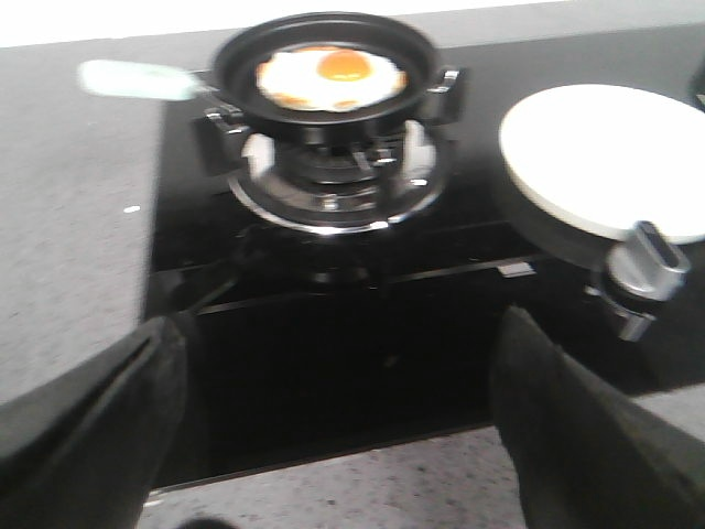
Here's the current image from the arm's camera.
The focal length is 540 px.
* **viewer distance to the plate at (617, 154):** 17.4 in
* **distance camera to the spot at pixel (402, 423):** 11.3 in
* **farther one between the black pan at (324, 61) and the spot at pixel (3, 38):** The spot at pixel (3, 38)
